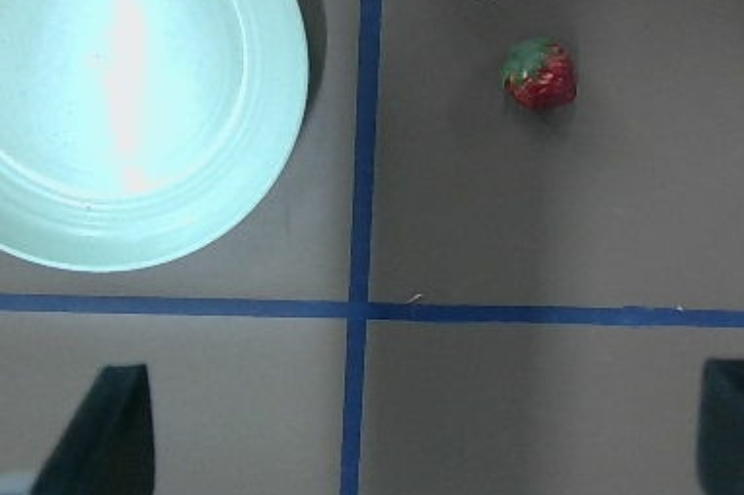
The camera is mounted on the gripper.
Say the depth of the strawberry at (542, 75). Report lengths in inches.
16.1
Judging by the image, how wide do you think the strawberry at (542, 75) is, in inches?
1.3
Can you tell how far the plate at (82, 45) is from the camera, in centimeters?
42.1
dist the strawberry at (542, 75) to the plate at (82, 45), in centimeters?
21.1
